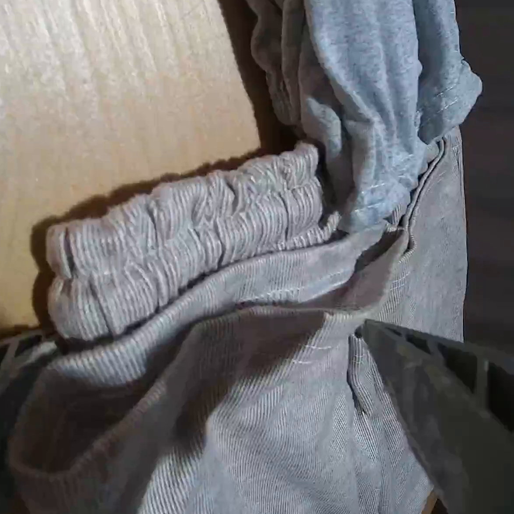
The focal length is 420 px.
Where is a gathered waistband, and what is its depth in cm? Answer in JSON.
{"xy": [123, 264], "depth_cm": 10.6}
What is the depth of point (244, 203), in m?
0.132
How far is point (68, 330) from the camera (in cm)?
9.9
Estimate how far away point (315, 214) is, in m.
0.150
